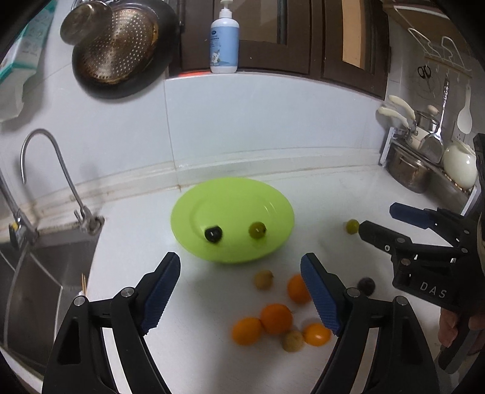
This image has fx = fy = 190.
[request] When rendering a z-buffer whose values increase with distance from the camera, which has the smaller value, the dark fruit at (366, 285) or the loose green fruit at (352, 226)?
1: the dark fruit
2: the loose green fruit
[reply] 1
[request] Considering only the dark fruit at (366, 285) and the loose green fruit at (352, 226), is the dark fruit at (366, 285) in the background or the foreground?
1: the background
2: the foreground
[reply] 2
[request] Which side of the black fruit at (212, 233), right or left in the camera view, faces away from the dark fruit at (366, 285)?
1: left
2: right
[reply] 1
[request] A hand sweeping in sideways from the left side of the frame would come level with which one first, the loose green fruit at (352, 226) or the black fruit at (212, 233)?
1: the black fruit
2: the loose green fruit
[reply] 1
[request] To get the loose green fruit at (352, 226) more centred, should the arm rotate the camera a bit right?
1: yes
2: no
[reply] 1
[request] In a 1x2 grid whose cells are indexed by decreasing x, which cell contains the dark fruit at (366, 285), column 1 or column 0?
1: column 0
2: column 1
[reply] 1
